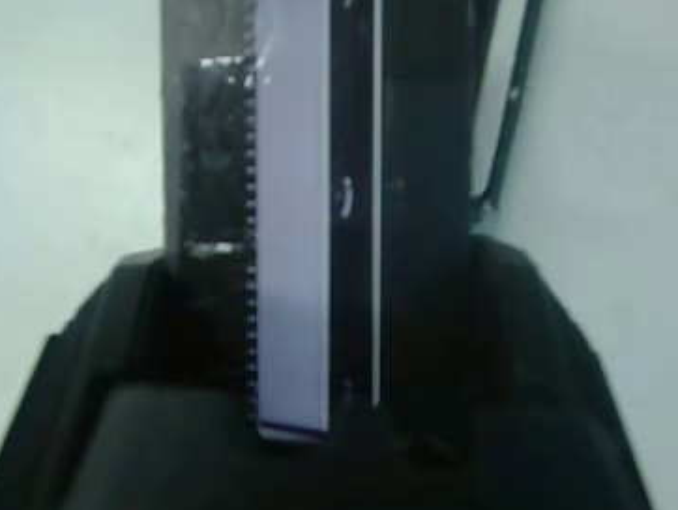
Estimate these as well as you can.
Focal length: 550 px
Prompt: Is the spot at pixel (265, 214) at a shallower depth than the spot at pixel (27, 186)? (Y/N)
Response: Y

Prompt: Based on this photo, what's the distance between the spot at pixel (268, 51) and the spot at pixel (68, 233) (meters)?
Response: 0.107

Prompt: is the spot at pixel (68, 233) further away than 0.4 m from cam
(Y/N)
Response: N

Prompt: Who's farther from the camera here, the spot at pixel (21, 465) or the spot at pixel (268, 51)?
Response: spot at pixel (268, 51)

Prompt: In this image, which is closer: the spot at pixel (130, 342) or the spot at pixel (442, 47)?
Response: spot at pixel (130, 342)

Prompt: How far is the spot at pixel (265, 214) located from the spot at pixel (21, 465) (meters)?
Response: 0.052

